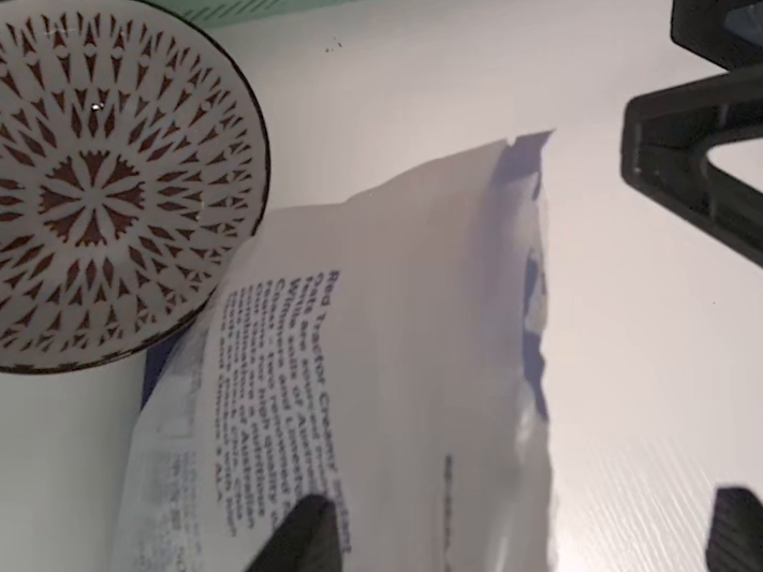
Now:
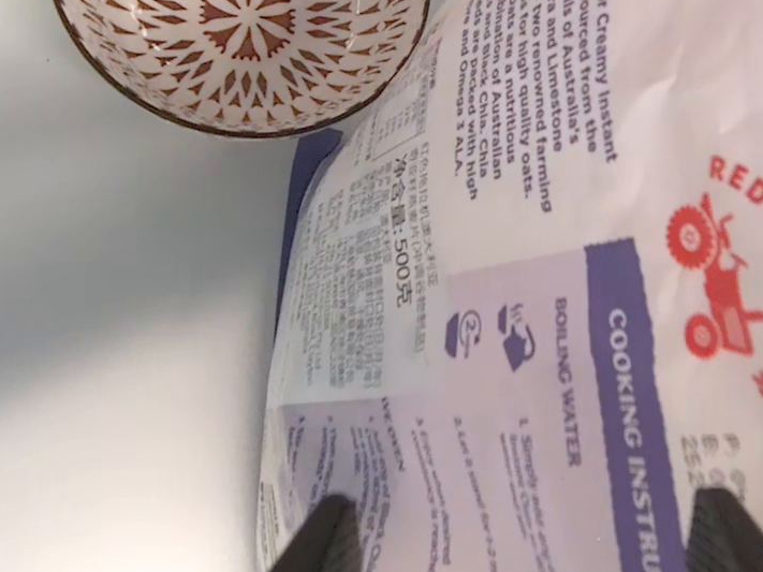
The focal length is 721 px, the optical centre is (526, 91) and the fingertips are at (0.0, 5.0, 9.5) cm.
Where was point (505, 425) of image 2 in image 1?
out of view
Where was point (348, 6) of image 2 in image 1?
[198, 175]
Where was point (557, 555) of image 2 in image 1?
out of view
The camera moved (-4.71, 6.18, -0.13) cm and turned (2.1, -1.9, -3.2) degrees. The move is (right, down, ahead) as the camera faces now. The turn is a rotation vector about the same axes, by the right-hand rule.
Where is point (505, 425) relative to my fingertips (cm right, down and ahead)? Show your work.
In image 1: out of view, so can't triangulate
Depth by eye ≈ 12.2 cm
Right of the camera ≈ -0.3 cm
Down from the camera ≈ 5.3 cm
Offset = (right, down, depth) − fingertips = (-0.3, 5.3, 12.2) − (0.0, 5.0, 9.5) = (-0.3, 0.3, 2.7) cm
Would closing now pinch that exact spot? no
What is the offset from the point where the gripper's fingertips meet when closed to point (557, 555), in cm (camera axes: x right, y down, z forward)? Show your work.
In image 1: out of view, so can't triangulate
Depth by eye ≈ 11.4 cm
Right of the camera ≈ 0.5 cm
Down from the camera ≈ 6.8 cm
Offset = (right, down, depth) − fingertips = (0.5, 6.8, 11.4) − (0.0, 5.0, 9.5) = (0.5, 1.8, 1.9) cm
Would closing now pinch that exact spot? no
